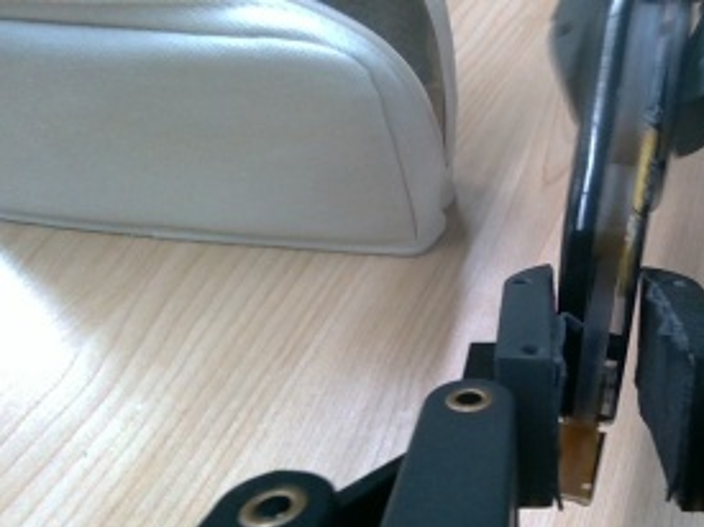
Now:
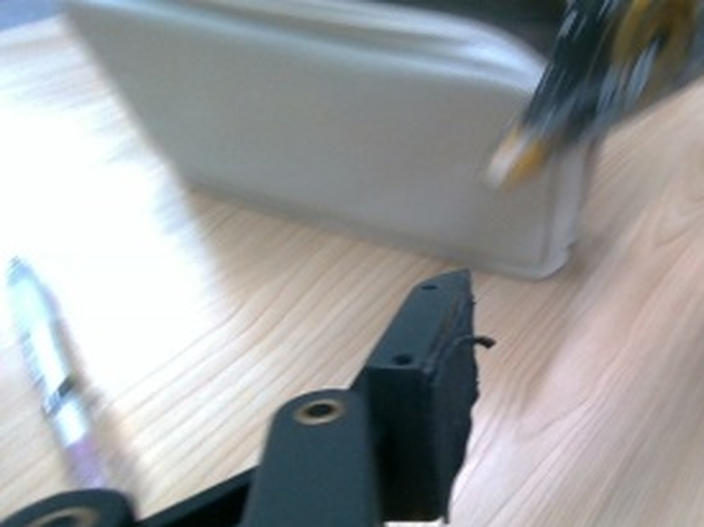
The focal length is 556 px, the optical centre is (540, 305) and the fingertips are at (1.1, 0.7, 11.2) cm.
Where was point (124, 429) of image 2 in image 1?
out of view
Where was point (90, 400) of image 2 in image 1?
out of view
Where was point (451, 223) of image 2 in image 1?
[302, 213]
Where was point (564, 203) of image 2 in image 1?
[422, 170]
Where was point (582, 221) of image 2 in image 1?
[456, 175]
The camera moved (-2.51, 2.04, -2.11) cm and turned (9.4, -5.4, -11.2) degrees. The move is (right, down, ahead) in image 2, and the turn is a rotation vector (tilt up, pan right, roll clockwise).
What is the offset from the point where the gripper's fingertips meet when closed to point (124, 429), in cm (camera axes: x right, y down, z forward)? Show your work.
Same point in image 1: out of view, so can't triangulate
Estimated depth ≈ 18.5 cm
Right of the camera ≈ -14.0 cm
Down from the camera ≈ 4.2 cm
From the fingertips = (right, down, depth) - fingertips = (-14.0, 4.2, 18.5) - (1.1, 0.7, 11.2) = (-15.1, 3.5, 7.3) cm
Between the fingers? no
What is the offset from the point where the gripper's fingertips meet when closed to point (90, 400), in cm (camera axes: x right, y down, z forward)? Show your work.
Same point in image 1: out of view, so can't triangulate
Estimated depth ≈ 19.2 cm
Right of the camera ≈ -15.7 cm
Down from the camera ≈ 3.3 cm
From the fingertips = (right, down, depth) - fingertips = (-15.7, 3.3, 19.2) - (1.1, 0.7, 11.2) = (-16.8, 2.6, 8.0) cm
Between the fingers? no
